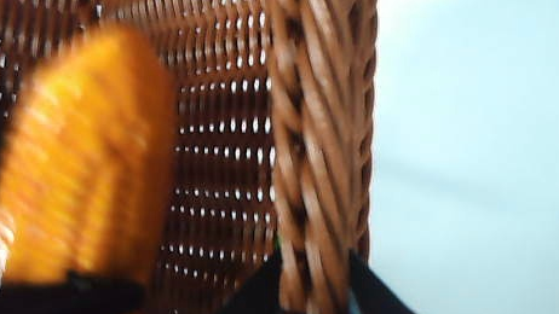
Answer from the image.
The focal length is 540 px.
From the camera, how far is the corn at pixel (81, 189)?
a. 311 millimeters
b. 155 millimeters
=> b
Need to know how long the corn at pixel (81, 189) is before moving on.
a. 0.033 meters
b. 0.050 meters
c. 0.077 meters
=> c
